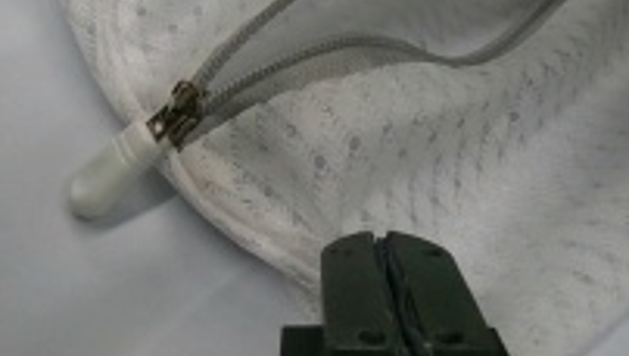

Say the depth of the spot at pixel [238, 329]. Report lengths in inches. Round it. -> Approx. 4 inches.
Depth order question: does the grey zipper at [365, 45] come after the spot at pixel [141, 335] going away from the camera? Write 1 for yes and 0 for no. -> 1
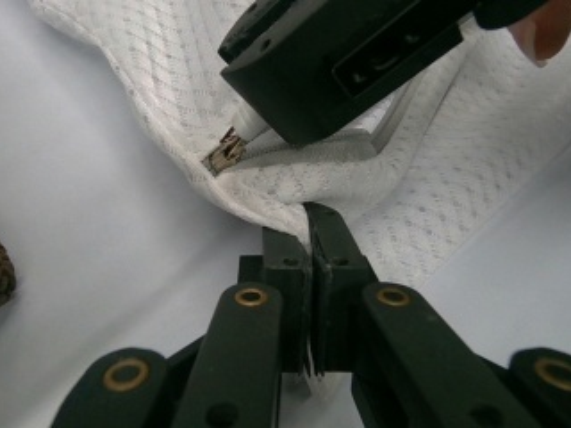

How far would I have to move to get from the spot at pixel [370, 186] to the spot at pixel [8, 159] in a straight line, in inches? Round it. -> Approx. 5 inches.
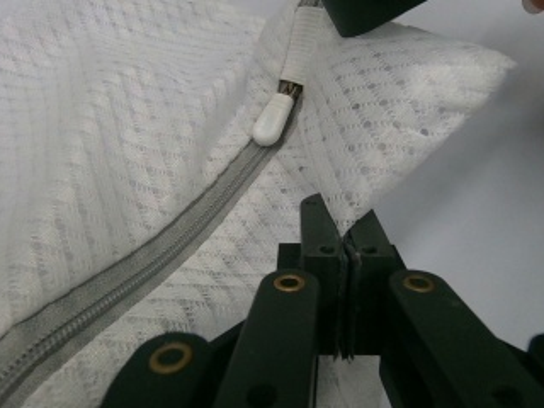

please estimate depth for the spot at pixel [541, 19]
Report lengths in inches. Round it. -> Approx. 7 inches.
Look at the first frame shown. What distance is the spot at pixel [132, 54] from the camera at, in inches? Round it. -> Approx. 5 inches.
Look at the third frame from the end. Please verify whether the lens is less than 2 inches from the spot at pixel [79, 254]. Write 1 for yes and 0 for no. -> 0
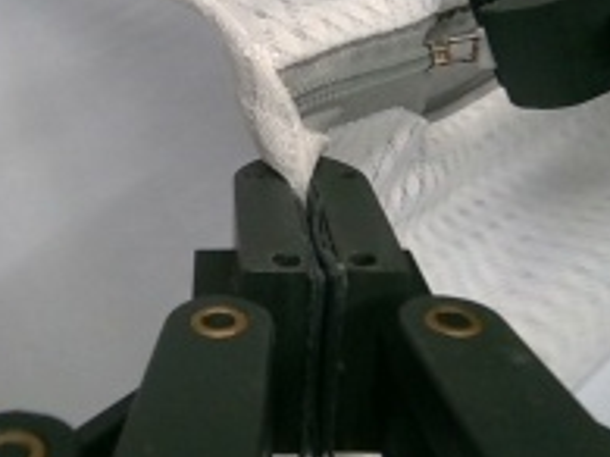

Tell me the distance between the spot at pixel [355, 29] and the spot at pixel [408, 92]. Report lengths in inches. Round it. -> Approx. 1 inch.
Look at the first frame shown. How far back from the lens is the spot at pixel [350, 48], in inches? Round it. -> Approx. 5 inches.
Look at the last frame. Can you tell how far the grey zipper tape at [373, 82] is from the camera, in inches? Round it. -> Approx. 5 inches.
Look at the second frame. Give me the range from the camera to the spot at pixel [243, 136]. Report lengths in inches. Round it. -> Approx. 3 inches.
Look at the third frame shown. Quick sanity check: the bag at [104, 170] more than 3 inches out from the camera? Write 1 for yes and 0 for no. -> 1
